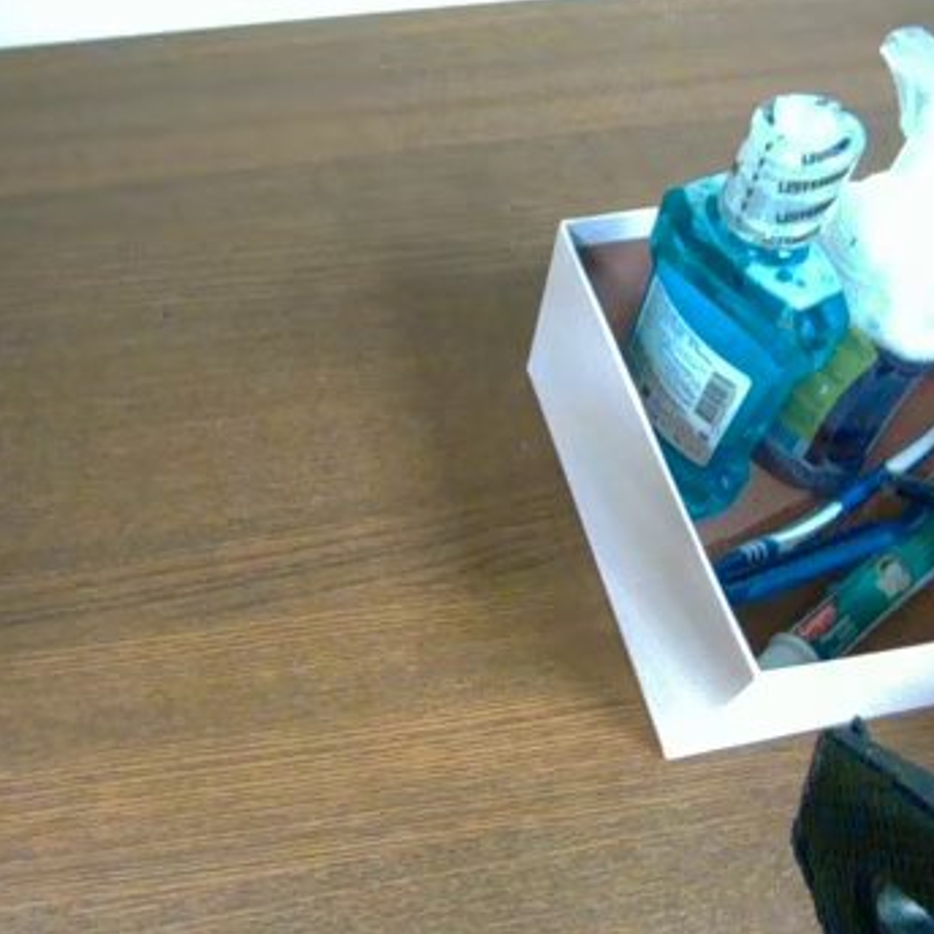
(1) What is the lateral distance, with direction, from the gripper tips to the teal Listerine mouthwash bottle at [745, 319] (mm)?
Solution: Should be 119 millimeters to the right.
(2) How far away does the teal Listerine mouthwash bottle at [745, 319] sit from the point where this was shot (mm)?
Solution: About 286 millimeters.
